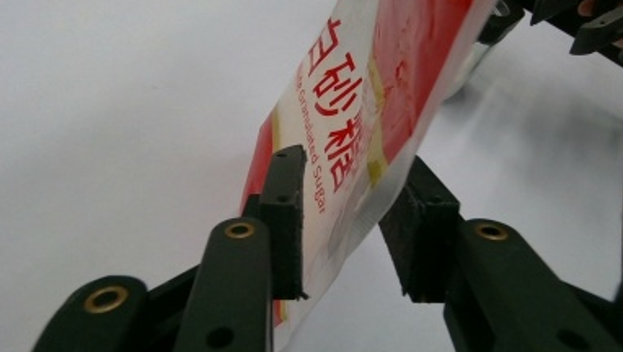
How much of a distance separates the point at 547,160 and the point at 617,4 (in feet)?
0.424

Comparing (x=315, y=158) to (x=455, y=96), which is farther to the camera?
(x=455, y=96)

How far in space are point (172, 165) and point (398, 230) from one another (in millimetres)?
157

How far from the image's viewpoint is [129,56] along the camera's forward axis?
0.245 m

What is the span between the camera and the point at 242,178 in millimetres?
215

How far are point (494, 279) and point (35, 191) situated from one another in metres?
0.205

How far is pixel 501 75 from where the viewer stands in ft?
1.267

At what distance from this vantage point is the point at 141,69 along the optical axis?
0.791 ft

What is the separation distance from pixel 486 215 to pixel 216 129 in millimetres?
203

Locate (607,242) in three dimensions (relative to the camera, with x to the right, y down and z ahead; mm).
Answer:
(236, 53, 284)

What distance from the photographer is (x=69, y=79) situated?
21.9 cm

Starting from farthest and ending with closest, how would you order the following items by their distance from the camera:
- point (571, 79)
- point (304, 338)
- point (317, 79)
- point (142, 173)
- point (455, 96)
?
point (571, 79)
point (455, 96)
point (142, 173)
point (304, 338)
point (317, 79)

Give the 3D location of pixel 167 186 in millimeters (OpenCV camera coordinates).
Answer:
(-81, 6, 197)

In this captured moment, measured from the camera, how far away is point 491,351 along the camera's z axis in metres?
0.062

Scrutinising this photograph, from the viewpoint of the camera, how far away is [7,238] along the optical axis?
15.9cm

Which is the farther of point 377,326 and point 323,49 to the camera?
point 377,326

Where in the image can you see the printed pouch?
(385, 80)

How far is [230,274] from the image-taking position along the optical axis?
0.201ft
